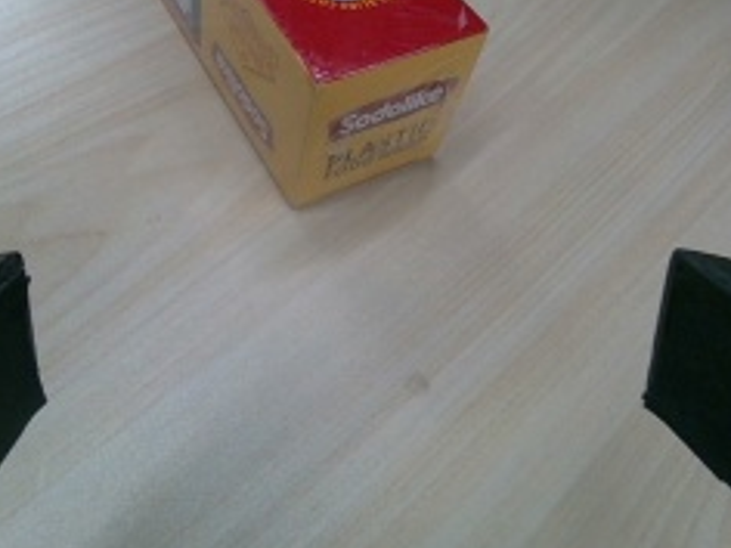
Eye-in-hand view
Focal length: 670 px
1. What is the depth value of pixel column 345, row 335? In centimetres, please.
Roughly 18 cm
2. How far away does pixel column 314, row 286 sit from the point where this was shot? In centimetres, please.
Roughly 19 cm
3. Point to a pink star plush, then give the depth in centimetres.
Not in this picture
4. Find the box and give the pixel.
column 302, row 4
